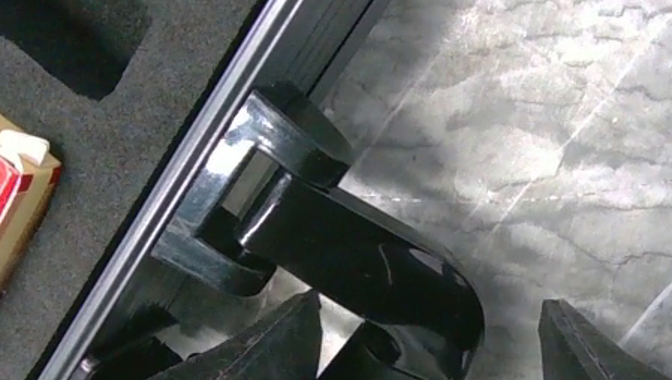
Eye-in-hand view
1. Find the difference in distance from the camera, point <530, 190> versus point <319, 282>. Give it in centimeters.
2.2 cm farther.
2. Find the difference in distance from the camera, point <582, 132> versus point <232, 99>. Give it in centimeters.
3.0 cm farther.
3. How far is the glossy black handle seen at <370, 270> located from point <400, 304>? Give it in centimeters.
Approximately 0.9 cm.
4. between point <419, 296> and point <388, 33> which is further from camera
It would be point <388, 33>.
5. What is the true 3D distance from point <582, 132> to point <419, 296>? Give it in centimeters.
Around 5.3 cm.
6. What distance is the glossy black handle seen at <370, 270> from the camera at? Give it in centimeters.
That's 12.6 cm.
7. From the camera, how far is point <400, 304>? Give it in centimeters.
The depth is 12.7 cm.
